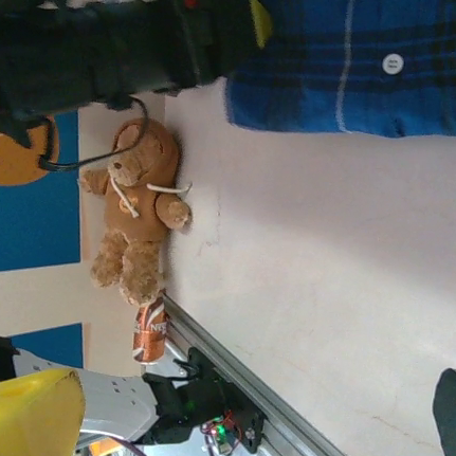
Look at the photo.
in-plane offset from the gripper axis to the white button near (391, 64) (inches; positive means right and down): [3.4, -2.1]
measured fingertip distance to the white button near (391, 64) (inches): 9.9
